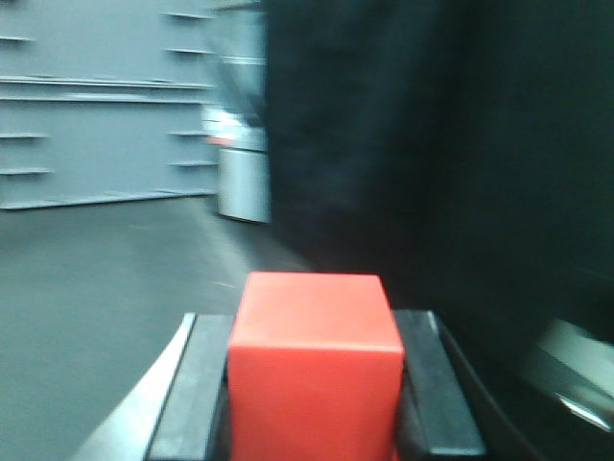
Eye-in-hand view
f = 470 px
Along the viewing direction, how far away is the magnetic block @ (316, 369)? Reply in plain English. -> About 8.5 cm.
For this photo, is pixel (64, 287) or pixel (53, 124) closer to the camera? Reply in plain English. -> Pixel (64, 287) is closer.
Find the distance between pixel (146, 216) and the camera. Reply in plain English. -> 89.0 cm from the camera.
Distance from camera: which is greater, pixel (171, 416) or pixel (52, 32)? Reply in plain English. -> Pixel (52, 32), I'd say.
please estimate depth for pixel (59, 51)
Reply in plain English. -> Around 109.8 cm.
